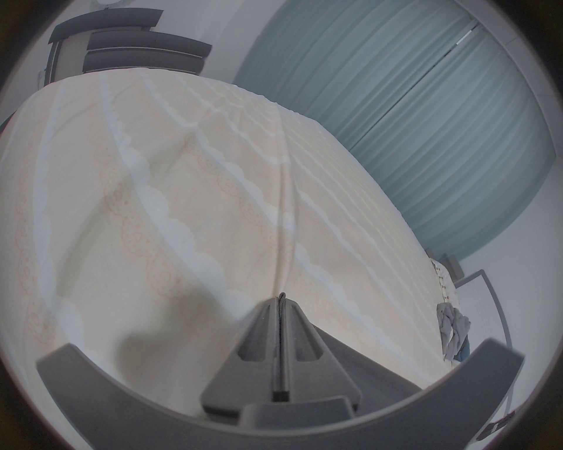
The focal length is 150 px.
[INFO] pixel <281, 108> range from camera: 0.527 meters
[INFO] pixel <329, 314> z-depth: 0.113 meters
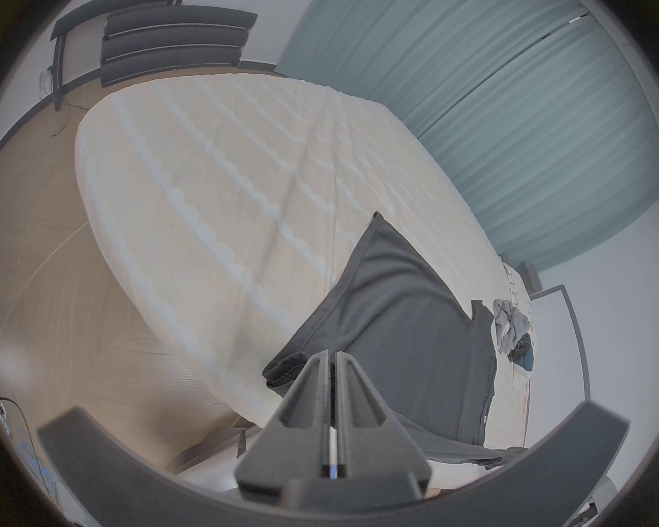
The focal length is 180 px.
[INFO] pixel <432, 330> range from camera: 0.292 meters
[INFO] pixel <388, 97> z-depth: 1.120 meters
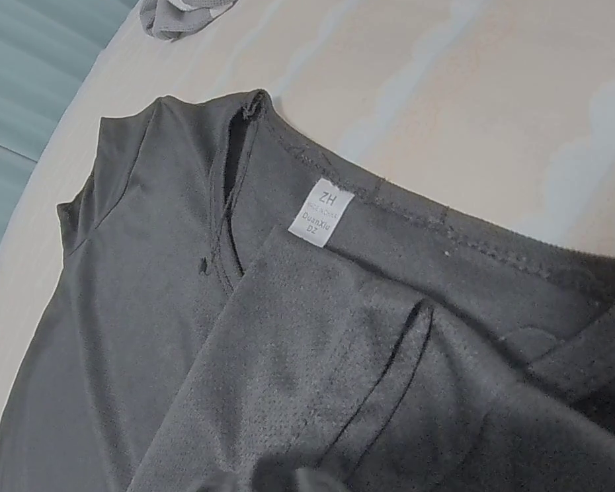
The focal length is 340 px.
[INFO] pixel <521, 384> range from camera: 0.074 meters
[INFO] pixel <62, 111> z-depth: 1.217 meters
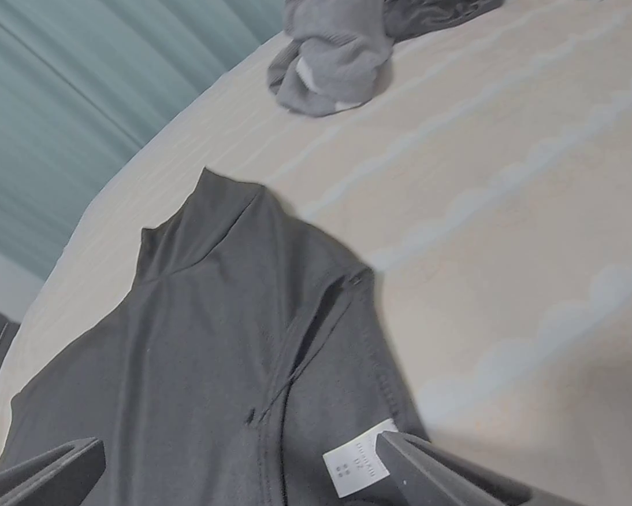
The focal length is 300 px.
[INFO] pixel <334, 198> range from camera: 0.220 meters
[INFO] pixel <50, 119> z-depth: 1.125 meters
